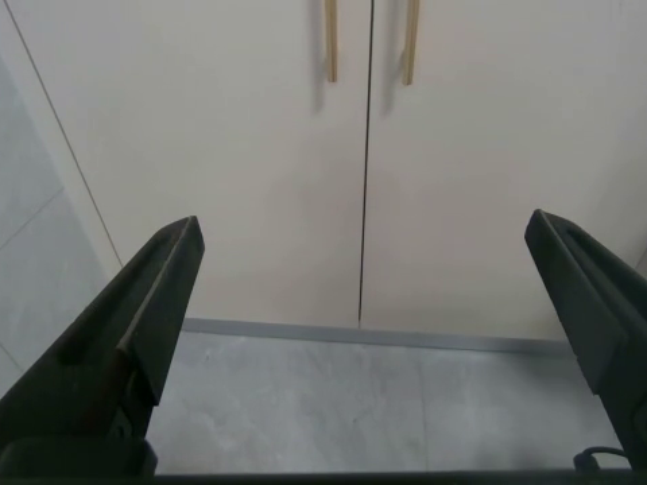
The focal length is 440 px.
The double cabinet doors at <368, 148> is how far from the camera? Roughly 53.7 cm
Pixel <359, 332> and pixel <23, 107>: which one is nearer to the camera? Pixel <23, 107>
Which is the more faraway one, pixel <293, 330> or pixel <458, 311>? Pixel <293, 330>
What's the camera depth reading for pixel <349, 287>? Roughly 69.7 cm
